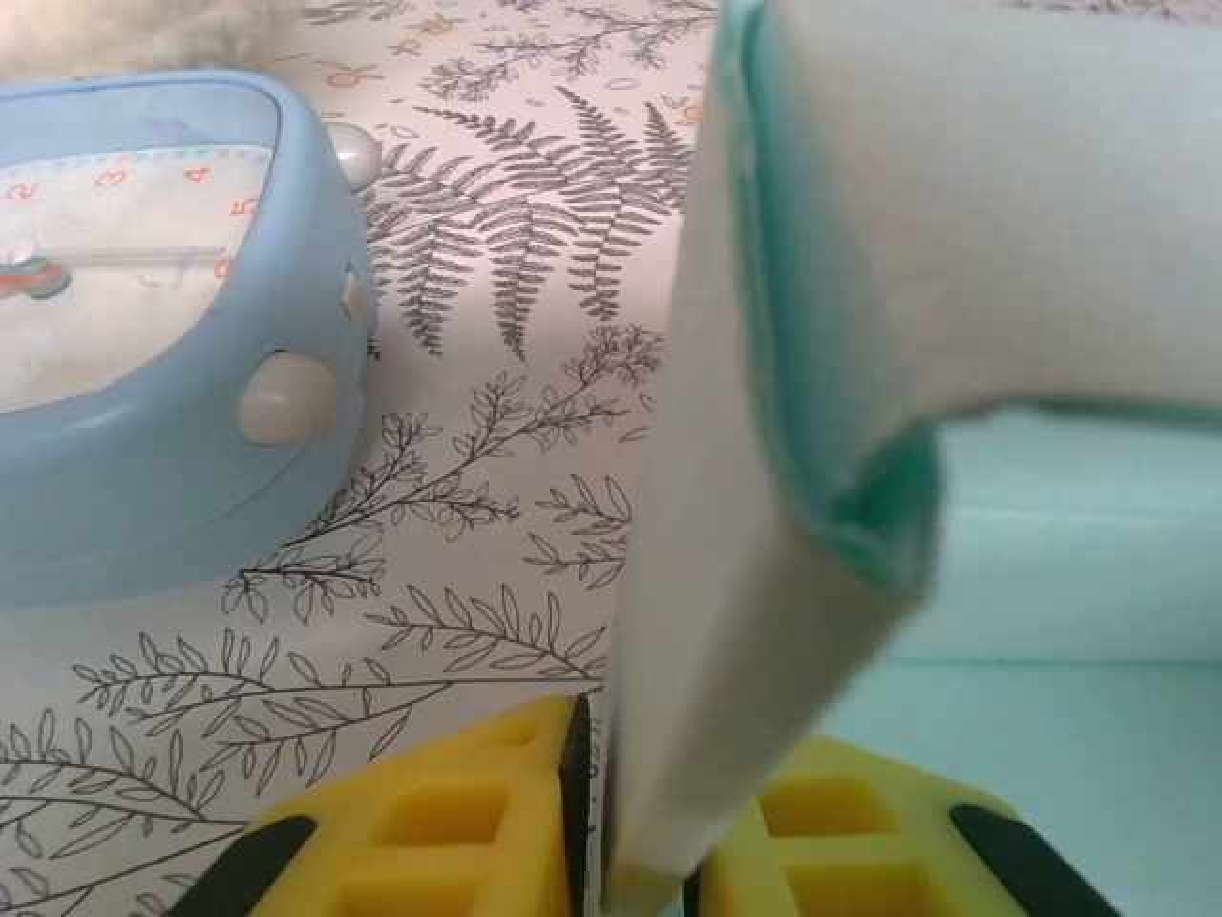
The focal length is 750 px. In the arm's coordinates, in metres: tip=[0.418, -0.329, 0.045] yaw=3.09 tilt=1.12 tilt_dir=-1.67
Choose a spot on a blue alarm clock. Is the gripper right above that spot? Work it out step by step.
Blue alarm clock: at (134, 325)
Where the gripper would land: (616, 783)
Gap right in the picture ≈ -0.076 m
Gap up in the picture ≈ 0.054 m
Picture right, in the arm's axes = (cos(yaw), sin(yaw)) = (cos(3.09), sin(3.09)) = (-0.999, 0.052)
Picture up, in the arm's axes = (-sin(yaw), cos(yaw)) = (-0.052, -0.999)
Move = gap right × picture right + gap up × picture up = -0.076 × (-0.999, 0.052) + 0.054 × (-0.052, -0.999) = (0.073, -0.058) m
New position = tip + move = (0.418, -0.329) + (0.073, -0.058) = (0.491, -0.387) m
Distance to move = √(0.073² + (-0.058)²) = 0.093 m
Lined up (within 0.02 m)? 0.093 ≥ 0.02, so no
